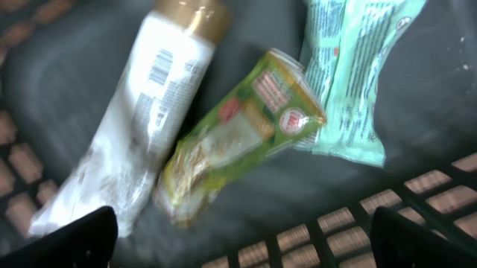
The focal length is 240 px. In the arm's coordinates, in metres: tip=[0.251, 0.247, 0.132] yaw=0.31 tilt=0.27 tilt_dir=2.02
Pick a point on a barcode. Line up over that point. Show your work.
Barcode: at (162, 62)
Going straight down, the gripper lands at: (241, 171)
Error right in the picture ≈ -0.049 m
Error up in the picture ≈ 0.066 m
Picture right, in the arm's axes = (cos(yaw), sin(yaw)) = (cos(0.31), sin(0.31)) = (0.952, 0.305)
Picture up, in the arm's axes = (-sin(yaw), cos(yaw)) = (-0.305, 0.952)
Move = error right × picture right + error up × picture up = -0.049 × (0.952, 0.305) + 0.066 × (-0.305, 0.952) = (-0.067, 0.048) m
Target = tip + move = (0.251, 0.247) + (-0.067, 0.048) = (0.184, 0.295) m
Distance to move = √((-0.067)² + 0.048²) = 0.082 m
Already lined up (within 0.02 m)? 0.082 ≥ 0.02, so no
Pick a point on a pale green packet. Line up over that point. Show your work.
Pale green packet: at (378, 19)
Going straight down, the gripper lands at: (241, 171)
Error right in the picture ≈ 0.085 m
Error up in the picture ≈ 0.095 m
Picture right, in the arm's axes = (cos(yaw), sin(yaw)) = (cos(0.31), sin(0.31)) = (0.952, 0.305)
Picture up, in the arm's axes = (-sin(yaw), cos(yaw)) = (-0.305, 0.952)
Move = error right × picture right + error up × picture up = 0.085 × (0.952, 0.305) + 0.095 × (-0.305, 0.952) = (0.052, 0.116) m
Target = tip + move = (0.251, 0.247) + (0.052, 0.116) = (0.303, 0.363) m
Distance to move = √(0.052² + 0.116²) = 0.127 m
Already lined up (within 0.02 m)? 0.127 ≥ 0.02, so no
